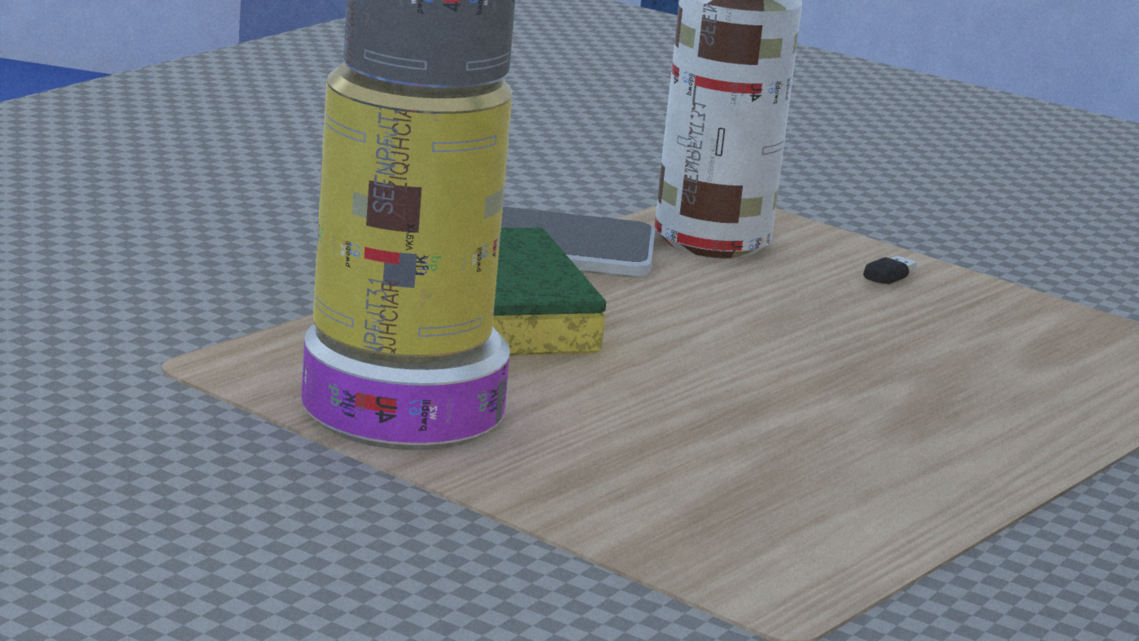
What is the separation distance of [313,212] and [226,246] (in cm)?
7.3

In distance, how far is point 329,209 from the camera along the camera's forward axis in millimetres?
951

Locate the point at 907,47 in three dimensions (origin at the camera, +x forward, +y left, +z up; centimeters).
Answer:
(384.9, -54.4, 43.9)

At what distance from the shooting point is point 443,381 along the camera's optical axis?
3.133 feet

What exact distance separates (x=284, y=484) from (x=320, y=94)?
22.05 inches

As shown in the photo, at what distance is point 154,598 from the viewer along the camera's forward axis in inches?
32.78

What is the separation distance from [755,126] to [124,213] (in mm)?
322

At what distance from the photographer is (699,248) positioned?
1.22 m

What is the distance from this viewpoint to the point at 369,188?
0.93 metres

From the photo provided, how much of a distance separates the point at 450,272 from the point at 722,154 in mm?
289

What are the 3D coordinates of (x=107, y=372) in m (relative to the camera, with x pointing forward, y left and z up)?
(1.016, 0.196, -0.022)

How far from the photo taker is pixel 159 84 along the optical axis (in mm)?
1439

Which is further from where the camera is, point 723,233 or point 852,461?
point 723,233

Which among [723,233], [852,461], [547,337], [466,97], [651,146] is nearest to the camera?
[466,97]

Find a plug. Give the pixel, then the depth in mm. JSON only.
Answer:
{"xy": [889, 269], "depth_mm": 1208}

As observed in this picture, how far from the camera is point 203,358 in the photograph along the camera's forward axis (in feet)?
3.40

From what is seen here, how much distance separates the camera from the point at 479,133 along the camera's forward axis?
93.3 cm

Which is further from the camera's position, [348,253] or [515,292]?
[515,292]
